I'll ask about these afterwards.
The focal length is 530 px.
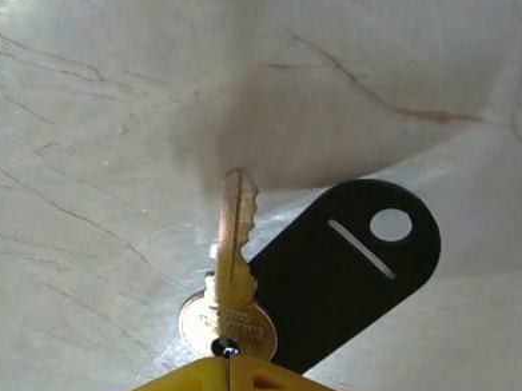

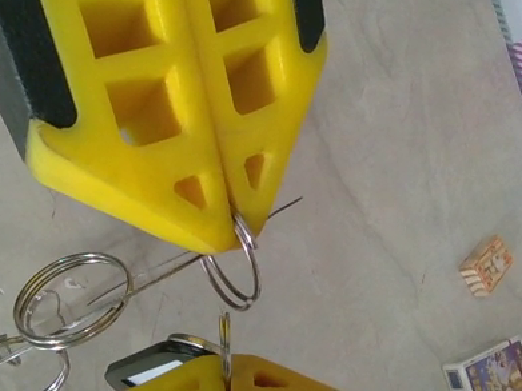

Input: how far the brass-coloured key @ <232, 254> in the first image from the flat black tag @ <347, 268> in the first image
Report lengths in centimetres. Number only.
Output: 2.1
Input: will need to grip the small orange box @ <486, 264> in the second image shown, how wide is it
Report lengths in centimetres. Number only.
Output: 3.3
